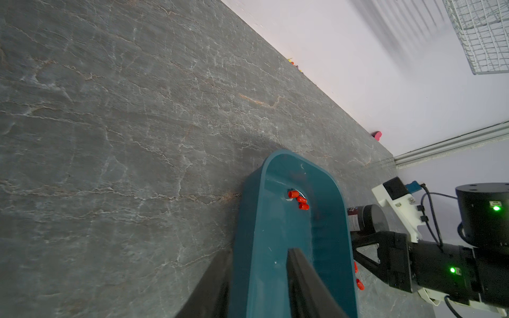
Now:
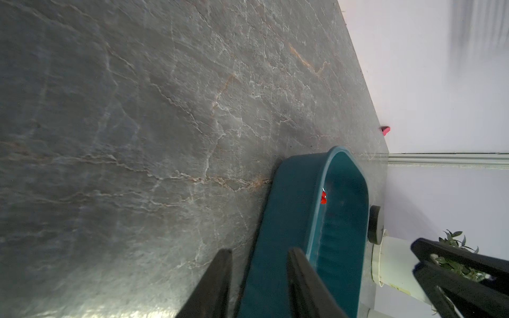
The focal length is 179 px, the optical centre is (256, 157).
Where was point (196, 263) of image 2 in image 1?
[178, 263]
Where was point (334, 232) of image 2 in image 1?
[323, 233]
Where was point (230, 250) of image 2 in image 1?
[209, 253]
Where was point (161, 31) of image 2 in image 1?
[138, 111]
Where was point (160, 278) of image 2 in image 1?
[148, 273]
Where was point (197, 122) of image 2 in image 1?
[168, 159]
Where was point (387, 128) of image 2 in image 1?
[378, 133]
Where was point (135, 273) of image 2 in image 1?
[129, 268]
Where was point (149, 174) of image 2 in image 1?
[135, 197]
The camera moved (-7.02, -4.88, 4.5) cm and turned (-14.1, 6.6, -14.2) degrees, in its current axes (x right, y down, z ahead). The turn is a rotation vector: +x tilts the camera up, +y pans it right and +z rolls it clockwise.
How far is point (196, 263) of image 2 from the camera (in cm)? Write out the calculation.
Same point in image 1: (178, 263)
Lens distortion: small, but non-square pixels can throw off triangulation
Depth: about 14.3 cm
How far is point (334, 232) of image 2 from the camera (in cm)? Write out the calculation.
Same point in image 1: (323, 233)
Lens distortion: small
With the camera's turn undone = (323, 233) rotated by (14.1, -6.6, 14.2) degrees = (283, 194)
Disparity in x = 283 - 334 = -51 px
Pixels from centre = 283 - 256 = 27 px
Depth = (focal length * move right - pixels from centre * move ahead) / disparity = (179 * (-7.02) - 27 * 4.5) / (-51) = (-1256.58 - 121.5) / (-51) = -1378.08 / (-51) = 27.0 cm
